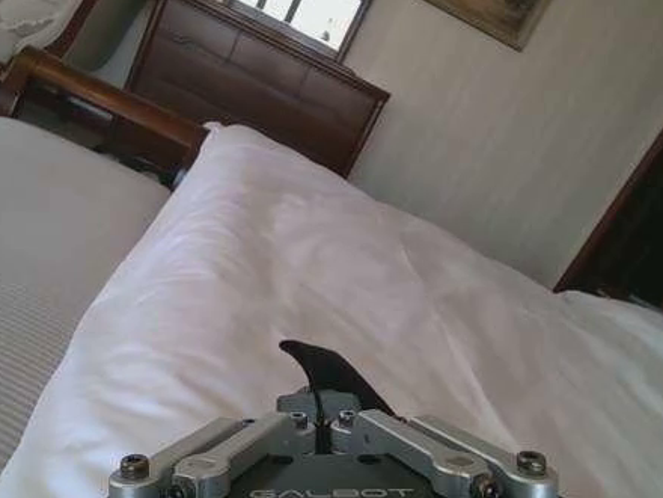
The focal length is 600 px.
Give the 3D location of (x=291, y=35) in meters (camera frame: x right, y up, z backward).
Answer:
(-0.213, 1.115, -3.139)

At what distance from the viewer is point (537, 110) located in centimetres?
342.6

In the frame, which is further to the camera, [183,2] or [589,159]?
[589,159]

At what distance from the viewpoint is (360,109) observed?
2858mm

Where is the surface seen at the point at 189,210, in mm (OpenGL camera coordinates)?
(-195, 52, -801)

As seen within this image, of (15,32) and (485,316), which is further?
(15,32)

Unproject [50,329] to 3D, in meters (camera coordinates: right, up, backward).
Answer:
(-0.312, -0.090, -0.633)

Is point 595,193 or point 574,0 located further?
point 595,193

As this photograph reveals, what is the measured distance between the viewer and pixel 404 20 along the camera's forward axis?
10.533 ft

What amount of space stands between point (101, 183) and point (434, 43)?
254.5 centimetres

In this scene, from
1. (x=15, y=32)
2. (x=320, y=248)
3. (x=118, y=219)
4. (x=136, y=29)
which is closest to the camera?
(x=320, y=248)

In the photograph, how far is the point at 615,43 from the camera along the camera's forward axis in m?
3.35

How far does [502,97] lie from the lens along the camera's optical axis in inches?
133.38

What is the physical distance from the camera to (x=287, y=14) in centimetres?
311.0

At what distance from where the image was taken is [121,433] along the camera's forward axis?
311 millimetres

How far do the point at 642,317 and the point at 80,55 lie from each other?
2409 millimetres

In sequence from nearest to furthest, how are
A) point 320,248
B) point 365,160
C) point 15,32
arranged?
point 320,248 → point 15,32 → point 365,160

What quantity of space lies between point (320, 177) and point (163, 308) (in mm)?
806

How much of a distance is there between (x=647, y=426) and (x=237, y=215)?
0.58 m

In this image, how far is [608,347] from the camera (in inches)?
42.12

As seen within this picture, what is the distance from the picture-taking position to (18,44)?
95.20 inches

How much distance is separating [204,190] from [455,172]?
2.76 meters

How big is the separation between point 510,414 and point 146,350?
0.34 meters
